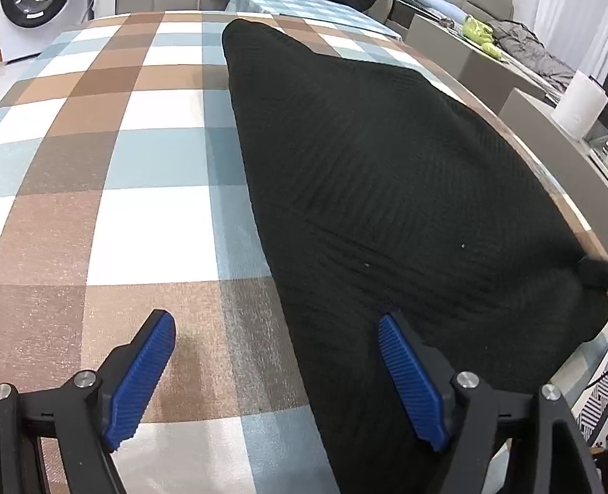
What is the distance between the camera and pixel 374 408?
11.9 centimetres

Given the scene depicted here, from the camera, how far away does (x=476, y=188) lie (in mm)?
237

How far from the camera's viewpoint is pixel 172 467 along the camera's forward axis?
3.99 inches

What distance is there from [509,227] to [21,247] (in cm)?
33.7

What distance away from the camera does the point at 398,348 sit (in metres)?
0.107

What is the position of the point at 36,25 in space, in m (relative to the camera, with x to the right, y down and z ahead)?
(-1.499, -1.262, 0.983)

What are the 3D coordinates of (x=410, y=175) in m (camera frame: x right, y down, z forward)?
(0.079, -0.051, 0.222)

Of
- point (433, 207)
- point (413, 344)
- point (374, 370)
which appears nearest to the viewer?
point (413, 344)

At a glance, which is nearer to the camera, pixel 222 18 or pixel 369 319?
pixel 369 319

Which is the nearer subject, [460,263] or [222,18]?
[460,263]

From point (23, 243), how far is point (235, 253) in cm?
13.4

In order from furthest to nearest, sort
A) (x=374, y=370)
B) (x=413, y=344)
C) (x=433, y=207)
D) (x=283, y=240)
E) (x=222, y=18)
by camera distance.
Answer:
(x=222, y=18) → (x=433, y=207) → (x=283, y=240) → (x=374, y=370) → (x=413, y=344)

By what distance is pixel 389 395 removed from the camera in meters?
0.122

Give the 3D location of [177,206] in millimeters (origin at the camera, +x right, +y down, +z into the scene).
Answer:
(-77, -25, 184)

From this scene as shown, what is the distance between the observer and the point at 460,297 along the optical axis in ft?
0.565

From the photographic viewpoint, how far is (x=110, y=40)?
0.330m

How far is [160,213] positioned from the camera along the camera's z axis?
0.178 m

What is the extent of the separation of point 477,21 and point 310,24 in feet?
2.820

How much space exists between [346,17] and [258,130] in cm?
141.6

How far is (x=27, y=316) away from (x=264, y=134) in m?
0.180

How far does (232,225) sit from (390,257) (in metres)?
0.093

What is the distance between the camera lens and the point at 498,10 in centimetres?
253.9

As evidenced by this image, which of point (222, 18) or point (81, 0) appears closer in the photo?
point (222, 18)
